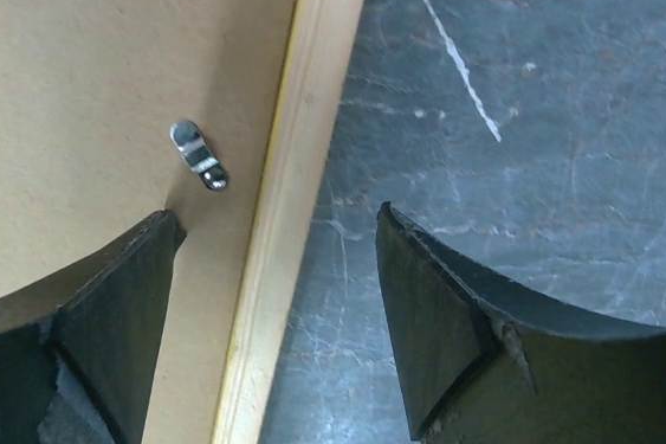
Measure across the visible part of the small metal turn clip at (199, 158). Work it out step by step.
True size: about 2.5 cm
Endpoints: (177, 122), (220, 190)
Apparent size = sqrt((220 - 177)^2 + (190 - 122)^2) = 80 px
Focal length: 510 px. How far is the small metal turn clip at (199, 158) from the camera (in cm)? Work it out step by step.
Distance from the camera = focal length * true size / apparent size = 510 * 2.5 / 80 = 15.9 cm
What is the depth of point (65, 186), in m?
0.156
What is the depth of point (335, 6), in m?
0.137
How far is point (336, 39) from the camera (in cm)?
14.0
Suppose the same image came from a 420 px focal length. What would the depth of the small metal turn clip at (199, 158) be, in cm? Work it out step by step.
Distance from the camera = focal length * true size / apparent size = 420 * 2.5 / 80 = 13.1 cm
